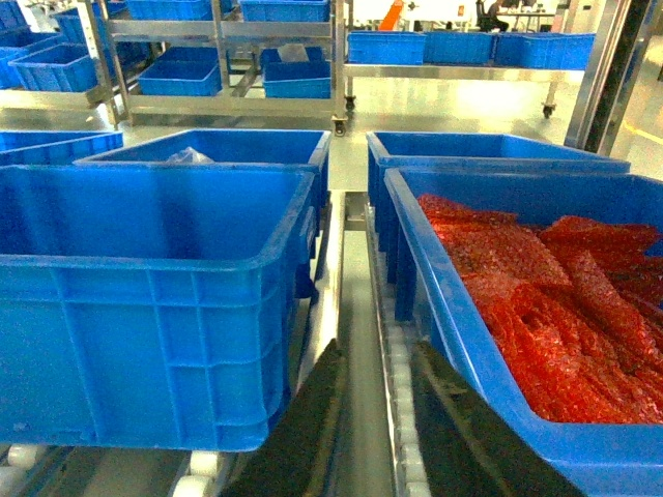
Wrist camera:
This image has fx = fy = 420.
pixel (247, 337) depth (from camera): 28.5 cm
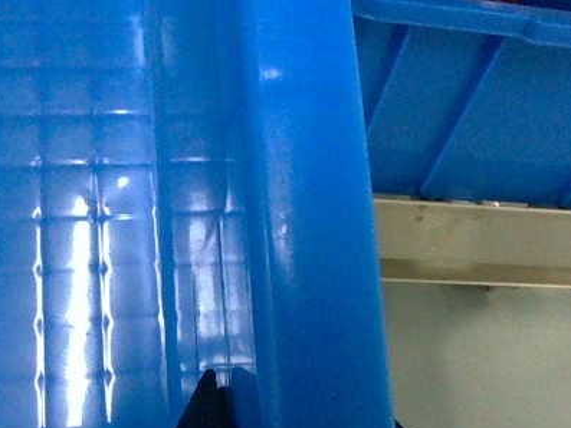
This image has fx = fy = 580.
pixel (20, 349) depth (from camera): 20.0 cm
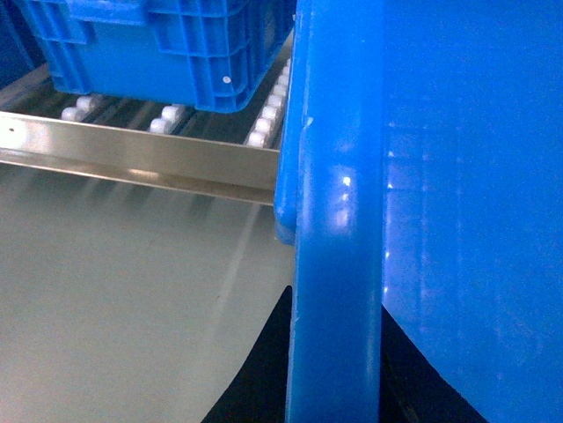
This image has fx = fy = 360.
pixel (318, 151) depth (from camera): 7.0 cm
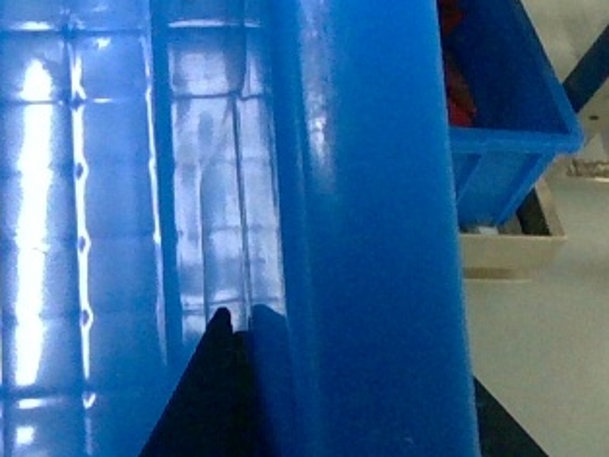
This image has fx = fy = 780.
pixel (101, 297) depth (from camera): 22.2 cm
